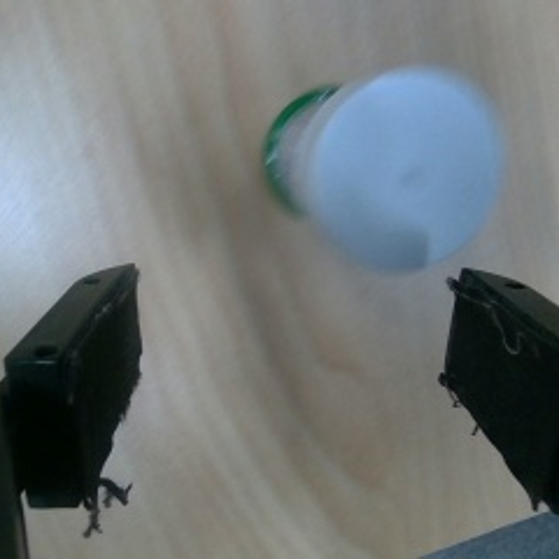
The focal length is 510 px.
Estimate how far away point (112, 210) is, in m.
0.148
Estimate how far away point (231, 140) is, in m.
0.147
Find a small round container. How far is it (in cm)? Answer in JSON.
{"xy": [383, 145], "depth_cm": 9.9}
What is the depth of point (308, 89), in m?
0.146
